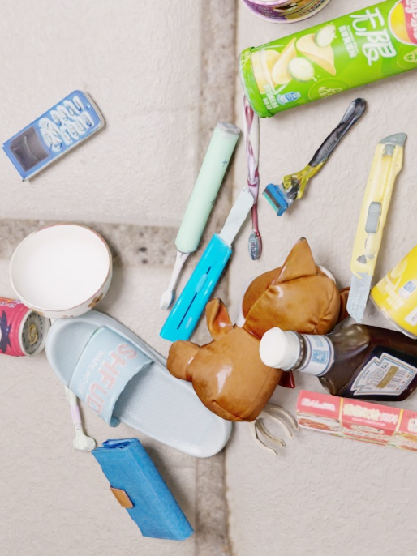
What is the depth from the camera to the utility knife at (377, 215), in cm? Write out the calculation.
Opposite edges: (396, 133), (350, 316)
Physical span across the view ≈ 19.1 cm
Span in the image = √((396 - 350)² + (316 - 133)²) = 189 px
Focal length ≈ 740 px
Depth = focal length · physical span / span in the image = 740 · 19.1 / 189 = 74.8 cm
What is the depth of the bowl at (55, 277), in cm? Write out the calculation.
Opposite edges: (9, 271), (112, 271)
Physical span across the view ≈ 11.7 cm
Span in the image = 112 - 9 = 103 px
Depth = focal length · physical span / span in the image = 740 · 11.7 / 103 = 84.1 cm
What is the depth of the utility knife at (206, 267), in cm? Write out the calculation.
Opposite edges: (249, 188), (171, 341)
Physical span across the view ≈ 19.0 cm
Span in the image = √((249 - 171)² + (341 - 188)²) = 172 px
Depth = focal length · physical span / span in the image = 740 · 19.0 / 172 = 81.7 cm
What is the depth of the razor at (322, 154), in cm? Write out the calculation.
Opposite edges: (270, 203), (367, 106)
Physical span across the view ≈ 14.1 cm
Span in the image = √((367 - 270)² + (203 - 106)²) = 137 px
Depth = focal length · physical span / span in the image = 740 · 14.1 / 137 = 76.2 cm
